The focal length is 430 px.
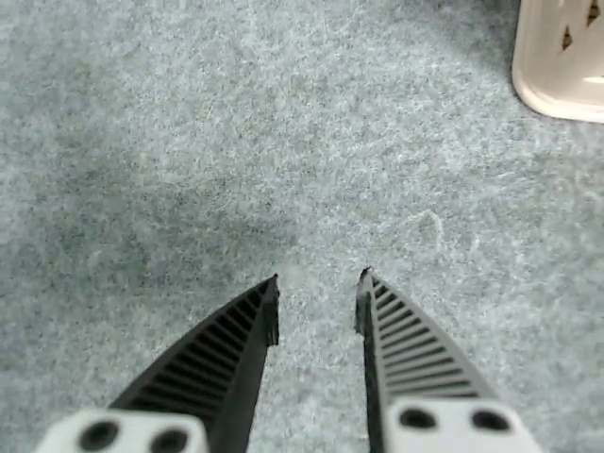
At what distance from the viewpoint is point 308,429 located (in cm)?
16.5

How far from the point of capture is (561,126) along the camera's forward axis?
161mm

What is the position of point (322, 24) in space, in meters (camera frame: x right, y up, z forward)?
(0.008, 0.082, 0.175)

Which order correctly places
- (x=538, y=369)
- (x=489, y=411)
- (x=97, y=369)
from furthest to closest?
(x=97, y=369)
(x=538, y=369)
(x=489, y=411)

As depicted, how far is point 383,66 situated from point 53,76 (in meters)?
0.144

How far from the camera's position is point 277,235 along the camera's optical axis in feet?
0.564

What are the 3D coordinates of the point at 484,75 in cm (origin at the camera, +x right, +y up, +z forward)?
(7.1, 5.8, 16.6)

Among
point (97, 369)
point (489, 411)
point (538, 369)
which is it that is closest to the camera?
point (489, 411)

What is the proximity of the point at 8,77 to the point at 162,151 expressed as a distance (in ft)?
0.273

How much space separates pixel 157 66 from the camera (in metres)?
0.183

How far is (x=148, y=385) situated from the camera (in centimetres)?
8.5

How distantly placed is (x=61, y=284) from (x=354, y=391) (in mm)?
129

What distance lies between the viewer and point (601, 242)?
0.158 m

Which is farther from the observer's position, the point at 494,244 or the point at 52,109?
the point at 52,109

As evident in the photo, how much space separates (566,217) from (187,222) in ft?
0.482

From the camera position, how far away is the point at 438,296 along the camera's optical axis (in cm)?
16.3

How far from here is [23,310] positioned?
0.604ft

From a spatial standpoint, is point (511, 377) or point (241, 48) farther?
point (241, 48)

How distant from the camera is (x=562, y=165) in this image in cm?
16.1

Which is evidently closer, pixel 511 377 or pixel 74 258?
pixel 511 377

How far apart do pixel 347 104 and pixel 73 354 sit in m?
0.154

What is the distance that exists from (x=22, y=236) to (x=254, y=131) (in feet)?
0.365

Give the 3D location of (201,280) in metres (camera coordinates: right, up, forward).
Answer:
(-0.041, -0.023, 0.175)
